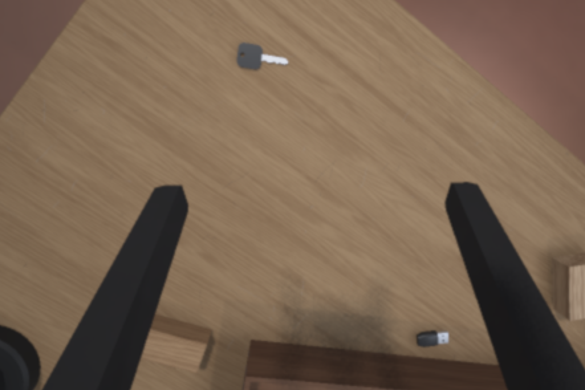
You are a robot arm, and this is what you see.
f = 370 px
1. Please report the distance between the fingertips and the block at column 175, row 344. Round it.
13 inches.
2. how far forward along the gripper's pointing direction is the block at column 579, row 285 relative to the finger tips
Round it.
5 inches.
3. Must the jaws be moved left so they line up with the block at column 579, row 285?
No.
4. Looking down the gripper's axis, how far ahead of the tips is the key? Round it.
10 inches.
